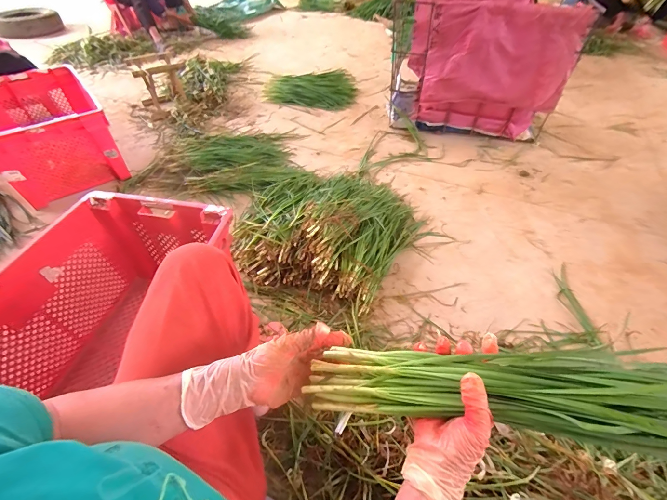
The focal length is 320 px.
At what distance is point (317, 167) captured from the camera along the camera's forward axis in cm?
145.6

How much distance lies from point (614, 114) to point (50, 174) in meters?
2.79

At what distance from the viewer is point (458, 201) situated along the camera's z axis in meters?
1.31

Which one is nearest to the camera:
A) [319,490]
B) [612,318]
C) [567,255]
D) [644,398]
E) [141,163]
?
[644,398]

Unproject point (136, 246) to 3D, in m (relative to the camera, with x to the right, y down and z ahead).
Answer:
(-0.605, -0.010, 0.976)

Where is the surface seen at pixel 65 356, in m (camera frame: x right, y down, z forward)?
(-0.729, 0.290, 0.864)

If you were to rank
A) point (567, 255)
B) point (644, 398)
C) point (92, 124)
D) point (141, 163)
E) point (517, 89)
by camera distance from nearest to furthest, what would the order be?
1. point (644, 398)
2. point (567, 255)
3. point (92, 124)
4. point (517, 89)
5. point (141, 163)

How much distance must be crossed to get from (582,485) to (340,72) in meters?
2.34

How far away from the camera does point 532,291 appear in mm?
1008

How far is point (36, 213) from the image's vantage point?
1324 mm

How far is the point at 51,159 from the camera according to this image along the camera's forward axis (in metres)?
1.26

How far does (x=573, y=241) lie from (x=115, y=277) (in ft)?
5.08

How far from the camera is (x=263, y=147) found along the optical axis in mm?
1521

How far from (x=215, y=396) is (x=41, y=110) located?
2054 millimetres

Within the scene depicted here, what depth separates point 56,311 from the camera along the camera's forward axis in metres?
0.82

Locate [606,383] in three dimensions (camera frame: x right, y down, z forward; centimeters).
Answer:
(29.9, 14.6, 34.9)

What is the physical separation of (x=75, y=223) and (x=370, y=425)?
904 millimetres

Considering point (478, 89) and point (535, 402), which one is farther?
point (478, 89)

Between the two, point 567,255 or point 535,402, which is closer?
point 535,402

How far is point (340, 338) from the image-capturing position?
0.50 meters

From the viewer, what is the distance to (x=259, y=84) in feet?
6.78

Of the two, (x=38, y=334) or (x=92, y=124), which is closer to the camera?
(x=38, y=334)

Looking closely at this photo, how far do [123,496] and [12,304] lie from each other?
2.485 ft
